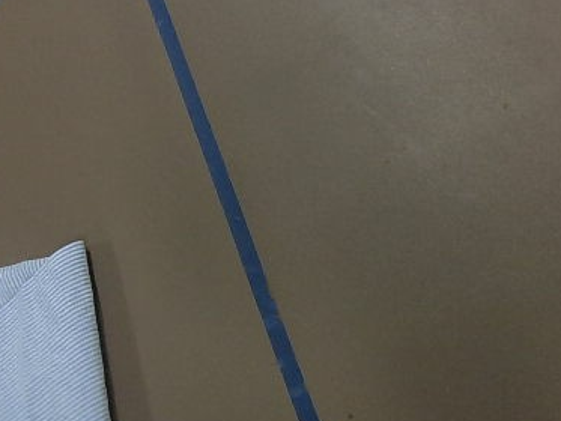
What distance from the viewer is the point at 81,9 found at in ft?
1.51

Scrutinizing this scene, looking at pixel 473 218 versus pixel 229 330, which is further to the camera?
pixel 229 330

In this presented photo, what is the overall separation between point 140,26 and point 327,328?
0.22 meters

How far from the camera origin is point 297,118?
38.9 centimetres

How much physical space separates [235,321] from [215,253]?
3.9 cm

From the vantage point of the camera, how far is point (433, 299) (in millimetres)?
341

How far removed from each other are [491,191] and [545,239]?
35mm

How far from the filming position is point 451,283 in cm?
33.9

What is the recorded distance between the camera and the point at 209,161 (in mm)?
402

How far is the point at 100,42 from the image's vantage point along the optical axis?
44.8 cm

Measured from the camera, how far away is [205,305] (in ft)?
1.26

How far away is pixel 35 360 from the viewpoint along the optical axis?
1.325 ft

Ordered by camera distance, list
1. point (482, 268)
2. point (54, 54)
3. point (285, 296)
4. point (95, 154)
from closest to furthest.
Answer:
1. point (482, 268)
2. point (285, 296)
3. point (95, 154)
4. point (54, 54)

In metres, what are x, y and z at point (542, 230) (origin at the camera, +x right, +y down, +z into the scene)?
(0.126, 0.010, 0.330)

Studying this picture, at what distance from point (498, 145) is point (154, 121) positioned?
0.20m

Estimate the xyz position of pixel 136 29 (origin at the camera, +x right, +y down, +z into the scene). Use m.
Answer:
(-0.090, -0.114, 0.441)

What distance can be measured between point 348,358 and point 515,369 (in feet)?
0.27

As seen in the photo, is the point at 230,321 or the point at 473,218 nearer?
the point at 473,218

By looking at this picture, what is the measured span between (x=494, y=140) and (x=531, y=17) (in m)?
0.07

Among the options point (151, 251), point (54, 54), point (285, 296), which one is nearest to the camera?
point (285, 296)

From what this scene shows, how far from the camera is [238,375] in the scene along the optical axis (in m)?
0.37

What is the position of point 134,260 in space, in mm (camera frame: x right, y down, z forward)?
(-83, 29, 405)

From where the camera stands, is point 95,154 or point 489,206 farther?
point 95,154
